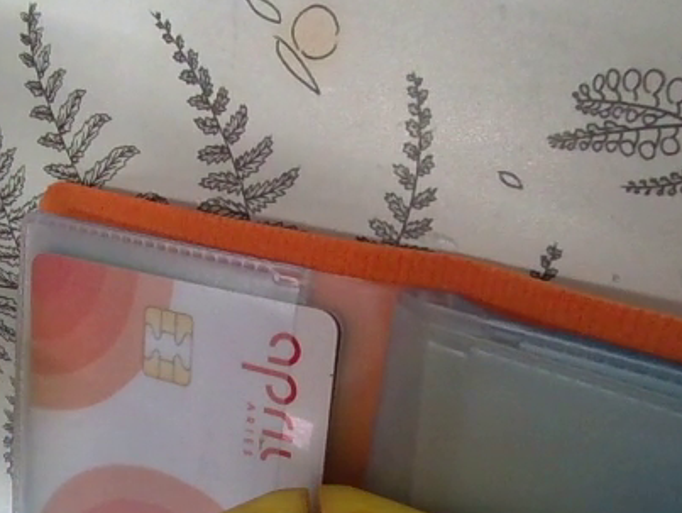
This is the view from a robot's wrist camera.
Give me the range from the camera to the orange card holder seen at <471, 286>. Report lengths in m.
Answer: about 0.086 m
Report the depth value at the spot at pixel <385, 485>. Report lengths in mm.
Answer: about 94 mm
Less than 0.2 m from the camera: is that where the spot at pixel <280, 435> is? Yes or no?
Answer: yes
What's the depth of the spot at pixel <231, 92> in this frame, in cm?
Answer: about 9.9 cm
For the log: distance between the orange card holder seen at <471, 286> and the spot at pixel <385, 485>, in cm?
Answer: about 3.2 cm
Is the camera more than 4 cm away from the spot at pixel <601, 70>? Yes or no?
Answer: yes
